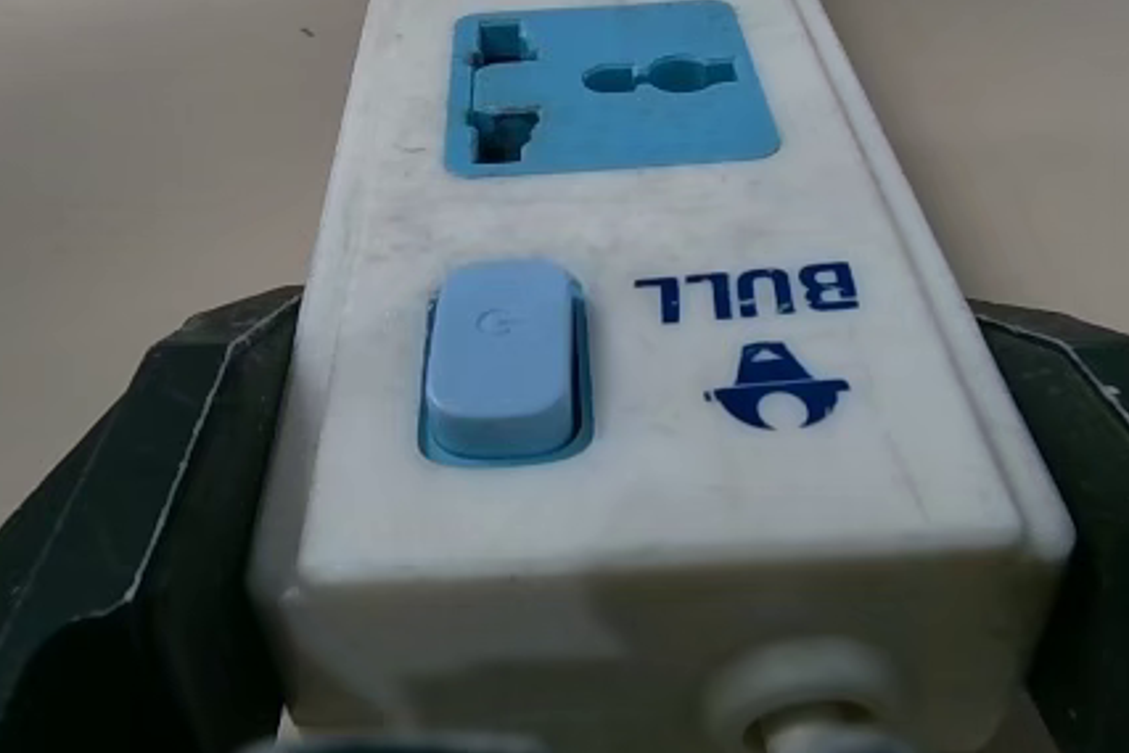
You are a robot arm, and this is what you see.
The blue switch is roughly 0.010 m across.
